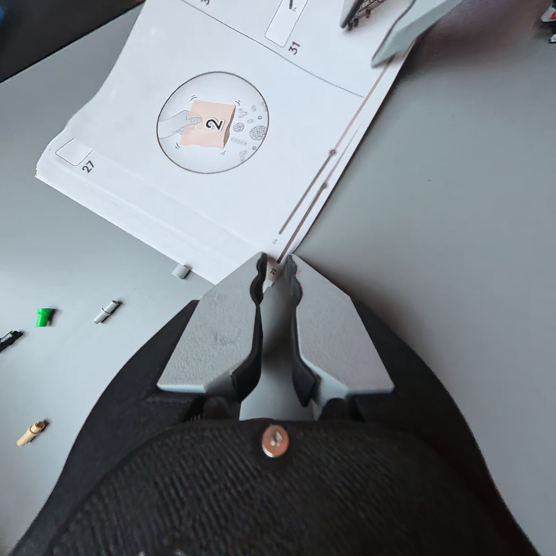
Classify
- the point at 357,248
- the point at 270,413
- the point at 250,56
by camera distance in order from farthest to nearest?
the point at 250,56 > the point at 357,248 > the point at 270,413

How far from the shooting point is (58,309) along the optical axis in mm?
149

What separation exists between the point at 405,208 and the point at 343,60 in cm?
11.9

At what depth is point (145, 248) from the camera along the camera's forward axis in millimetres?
158

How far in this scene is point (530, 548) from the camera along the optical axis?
0.133ft

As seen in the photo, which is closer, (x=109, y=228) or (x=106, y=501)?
(x=106, y=501)

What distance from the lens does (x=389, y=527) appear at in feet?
0.129

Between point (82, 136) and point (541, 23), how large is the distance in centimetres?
39.2

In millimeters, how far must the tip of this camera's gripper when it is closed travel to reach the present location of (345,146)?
97

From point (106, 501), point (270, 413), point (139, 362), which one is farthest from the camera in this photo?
point (270, 413)

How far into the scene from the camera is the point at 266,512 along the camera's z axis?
0.134 ft

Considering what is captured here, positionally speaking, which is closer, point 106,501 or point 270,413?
point 106,501

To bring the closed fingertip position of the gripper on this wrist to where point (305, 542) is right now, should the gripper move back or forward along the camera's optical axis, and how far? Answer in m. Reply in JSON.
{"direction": "back", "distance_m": 0.114}

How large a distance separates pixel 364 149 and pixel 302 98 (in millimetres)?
60

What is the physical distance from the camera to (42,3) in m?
0.180

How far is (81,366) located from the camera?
141mm

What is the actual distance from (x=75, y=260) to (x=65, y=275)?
1.1 cm

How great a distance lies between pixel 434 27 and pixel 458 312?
24.4cm

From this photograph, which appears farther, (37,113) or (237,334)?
(37,113)

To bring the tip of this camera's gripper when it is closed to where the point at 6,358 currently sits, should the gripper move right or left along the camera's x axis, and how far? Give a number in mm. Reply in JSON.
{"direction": "left", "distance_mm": 165}

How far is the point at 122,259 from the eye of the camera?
15.7cm

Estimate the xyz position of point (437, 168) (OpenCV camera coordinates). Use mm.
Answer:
(116, -80, 170)

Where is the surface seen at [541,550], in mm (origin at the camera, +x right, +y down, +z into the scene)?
(131, 136, 116)

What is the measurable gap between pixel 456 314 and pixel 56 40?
37.6cm

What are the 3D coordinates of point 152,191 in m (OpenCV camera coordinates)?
(-0.090, -0.062, 0.168)

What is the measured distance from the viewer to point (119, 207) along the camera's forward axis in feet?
0.542

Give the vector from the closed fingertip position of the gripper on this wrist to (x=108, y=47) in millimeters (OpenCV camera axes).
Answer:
(-146, -184, 49)
